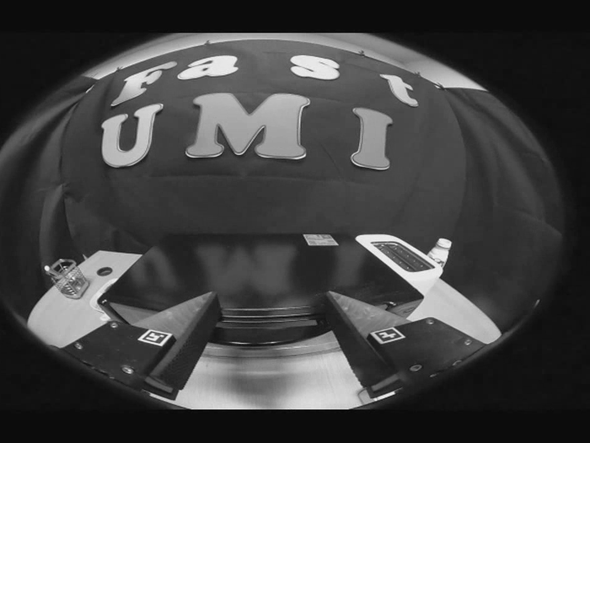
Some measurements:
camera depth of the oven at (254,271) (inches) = 8.9
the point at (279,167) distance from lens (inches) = 23.7
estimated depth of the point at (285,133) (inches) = 22.3
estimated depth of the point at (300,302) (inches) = 6.9
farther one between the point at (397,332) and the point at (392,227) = point at (392,227)
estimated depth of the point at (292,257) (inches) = 10.6
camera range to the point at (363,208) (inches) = 28.0
